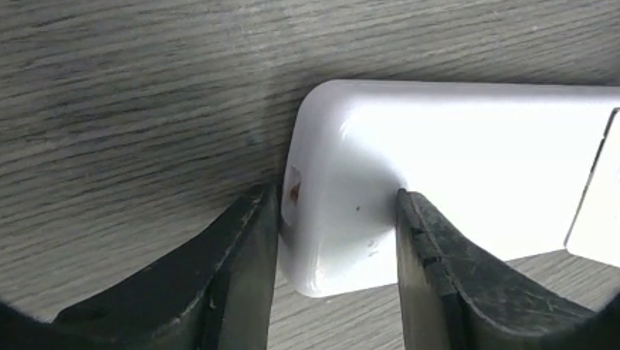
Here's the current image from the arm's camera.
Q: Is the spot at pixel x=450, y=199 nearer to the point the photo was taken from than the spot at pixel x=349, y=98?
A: Nope
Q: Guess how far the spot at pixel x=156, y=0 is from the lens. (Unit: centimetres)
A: 11.9 centimetres
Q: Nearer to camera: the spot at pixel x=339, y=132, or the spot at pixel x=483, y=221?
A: The spot at pixel x=339, y=132
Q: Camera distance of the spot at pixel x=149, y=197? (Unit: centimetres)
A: 13.8 centimetres
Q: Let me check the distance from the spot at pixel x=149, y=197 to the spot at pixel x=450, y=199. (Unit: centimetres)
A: 7.5 centimetres
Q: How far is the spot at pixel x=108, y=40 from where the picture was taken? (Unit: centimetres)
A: 11.8 centimetres
